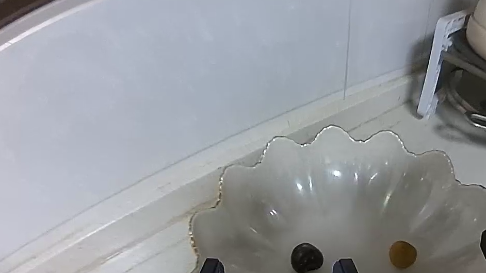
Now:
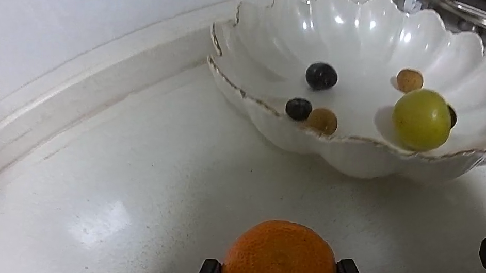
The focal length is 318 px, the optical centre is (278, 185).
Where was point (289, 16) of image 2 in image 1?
[279, 177]
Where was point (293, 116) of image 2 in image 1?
out of view
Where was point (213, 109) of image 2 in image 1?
out of view
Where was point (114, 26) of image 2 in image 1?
[98, 191]
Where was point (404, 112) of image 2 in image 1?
out of view
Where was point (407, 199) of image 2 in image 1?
out of view
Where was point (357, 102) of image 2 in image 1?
out of view
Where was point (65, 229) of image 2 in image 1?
out of view
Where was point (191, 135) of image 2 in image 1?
out of view
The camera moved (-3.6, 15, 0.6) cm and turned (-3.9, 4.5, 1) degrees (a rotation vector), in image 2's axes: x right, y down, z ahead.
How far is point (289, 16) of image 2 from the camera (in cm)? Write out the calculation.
Same point in image 1: (279, 177)
Lens distortion: too large to triangulate
Depth ≈ 31.1 cm
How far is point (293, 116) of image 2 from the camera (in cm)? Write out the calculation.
Same point in image 1: out of view, so can't triangulate
Depth ≈ 25.5 cm
